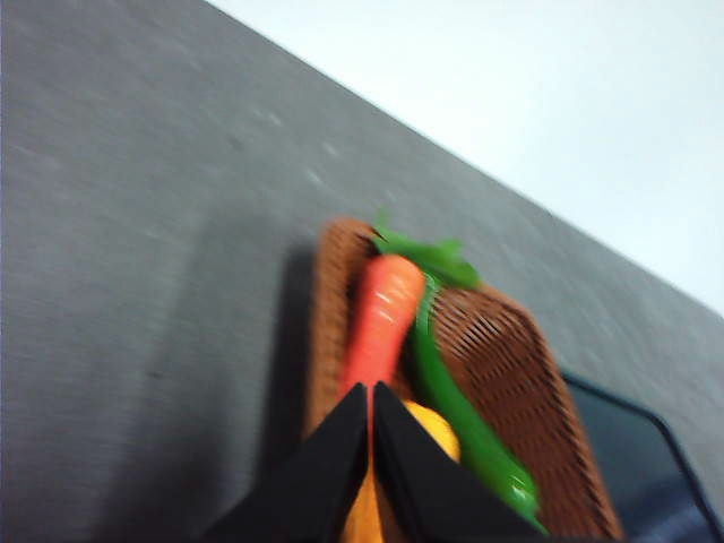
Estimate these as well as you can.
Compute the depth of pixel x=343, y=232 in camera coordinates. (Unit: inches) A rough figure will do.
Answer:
about 13 in
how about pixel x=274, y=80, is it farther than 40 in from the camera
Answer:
nope
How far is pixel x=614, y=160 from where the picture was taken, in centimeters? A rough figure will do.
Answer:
about 83 cm
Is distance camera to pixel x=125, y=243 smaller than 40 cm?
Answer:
yep
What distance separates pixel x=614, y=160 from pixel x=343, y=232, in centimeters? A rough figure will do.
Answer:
about 66 cm
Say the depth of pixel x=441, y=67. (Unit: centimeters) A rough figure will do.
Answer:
about 71 cm
